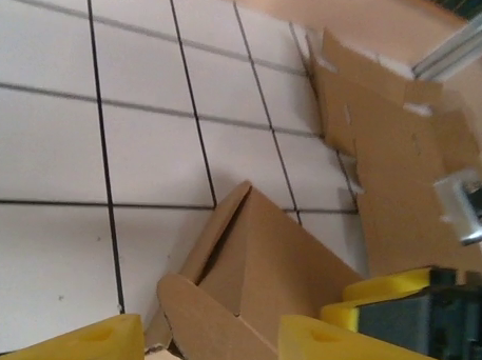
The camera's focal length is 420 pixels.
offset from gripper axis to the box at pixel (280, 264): Right 5 cm / down 10 cm
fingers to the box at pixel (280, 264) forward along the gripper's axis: 16 cm
